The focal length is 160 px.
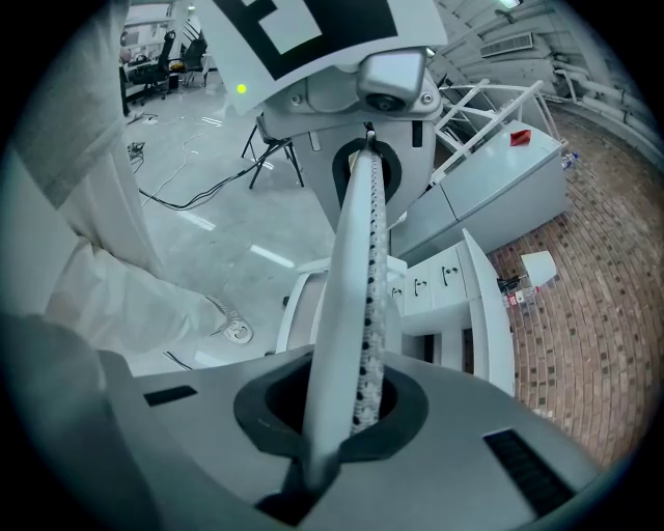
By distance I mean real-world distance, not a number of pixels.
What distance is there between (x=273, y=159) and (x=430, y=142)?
165.3 cm

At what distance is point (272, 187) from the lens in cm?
111.7

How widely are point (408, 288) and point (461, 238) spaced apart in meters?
0.596

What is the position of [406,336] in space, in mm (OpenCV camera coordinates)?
(585, 578, 1165)

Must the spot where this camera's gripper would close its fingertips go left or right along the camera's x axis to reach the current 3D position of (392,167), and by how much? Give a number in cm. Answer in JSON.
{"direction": "right", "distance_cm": 4.3}

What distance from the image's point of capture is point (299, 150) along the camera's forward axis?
0.087 meters

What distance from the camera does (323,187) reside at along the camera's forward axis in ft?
0.350

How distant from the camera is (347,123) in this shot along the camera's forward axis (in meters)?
0.070

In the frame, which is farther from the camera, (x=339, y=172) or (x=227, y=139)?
(x=227, y=139)

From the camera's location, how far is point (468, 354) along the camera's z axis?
0.804m

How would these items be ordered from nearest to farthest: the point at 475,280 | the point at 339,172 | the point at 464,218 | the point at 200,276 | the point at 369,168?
the point at 369,168
the point at 339,172
the point at 475,280
the point at 200,276
the point at 464,218

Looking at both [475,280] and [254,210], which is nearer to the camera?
[475,280]

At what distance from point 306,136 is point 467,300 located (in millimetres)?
794

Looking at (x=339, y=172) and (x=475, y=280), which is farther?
(x=475, y=280)

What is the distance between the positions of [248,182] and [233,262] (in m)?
0.692

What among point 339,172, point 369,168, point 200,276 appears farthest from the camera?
point 200,276

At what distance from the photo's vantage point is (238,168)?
1034mm

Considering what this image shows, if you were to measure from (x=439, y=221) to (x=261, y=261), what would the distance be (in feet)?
4.108

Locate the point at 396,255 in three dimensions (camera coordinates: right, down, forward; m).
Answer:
(0.558, -0.102, 1.361)

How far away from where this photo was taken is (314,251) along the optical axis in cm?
106.9

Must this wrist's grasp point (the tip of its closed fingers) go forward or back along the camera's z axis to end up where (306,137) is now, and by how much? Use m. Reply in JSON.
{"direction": "back", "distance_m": 0.026}

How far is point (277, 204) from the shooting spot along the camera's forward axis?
1.073m

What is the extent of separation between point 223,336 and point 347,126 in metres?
0.888

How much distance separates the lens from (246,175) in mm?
1044

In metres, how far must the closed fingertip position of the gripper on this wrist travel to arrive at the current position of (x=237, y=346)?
0.789

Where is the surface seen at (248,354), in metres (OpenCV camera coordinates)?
(-0.428, 0.430, 0.650)

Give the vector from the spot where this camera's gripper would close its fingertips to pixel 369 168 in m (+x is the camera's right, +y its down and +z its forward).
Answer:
(0.025, -0.106, -0.032)
